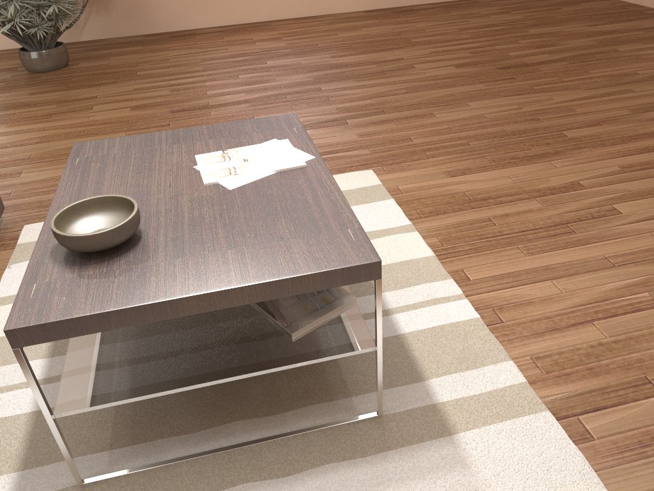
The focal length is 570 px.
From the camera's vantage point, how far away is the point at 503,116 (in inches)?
143

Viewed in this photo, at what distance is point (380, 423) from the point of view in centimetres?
164

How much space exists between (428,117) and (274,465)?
8.89 ft

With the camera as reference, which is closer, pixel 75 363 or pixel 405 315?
pixel 75 363

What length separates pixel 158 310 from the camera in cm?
129

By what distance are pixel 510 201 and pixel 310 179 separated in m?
1.33

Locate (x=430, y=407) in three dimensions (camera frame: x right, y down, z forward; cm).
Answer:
(31, 48, 167)

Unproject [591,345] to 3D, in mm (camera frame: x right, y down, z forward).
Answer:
(870, 329, 1865)

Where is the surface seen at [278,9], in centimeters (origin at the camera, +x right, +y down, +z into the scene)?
(-57, -276, 663)

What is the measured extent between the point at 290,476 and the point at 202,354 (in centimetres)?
40

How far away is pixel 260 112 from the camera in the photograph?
157 inches

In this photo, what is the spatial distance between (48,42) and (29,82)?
1.50 feet

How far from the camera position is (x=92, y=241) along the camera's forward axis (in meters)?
1.40

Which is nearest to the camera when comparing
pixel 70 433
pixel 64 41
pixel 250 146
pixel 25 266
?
pixel 70 433

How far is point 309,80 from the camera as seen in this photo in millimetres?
4562

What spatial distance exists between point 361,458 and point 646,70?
4.06 meters

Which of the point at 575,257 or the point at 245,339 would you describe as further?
the point at 575,257

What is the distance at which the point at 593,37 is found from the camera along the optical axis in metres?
5.17

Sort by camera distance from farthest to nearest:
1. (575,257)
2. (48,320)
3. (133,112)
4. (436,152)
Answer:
1. (133,112)
2. (436,152)
3. (575,257)
4. (48,320)

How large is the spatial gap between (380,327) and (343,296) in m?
0.25

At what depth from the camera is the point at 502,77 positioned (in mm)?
4322

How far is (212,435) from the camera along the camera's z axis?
1.64m

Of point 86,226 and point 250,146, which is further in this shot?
point 250,146
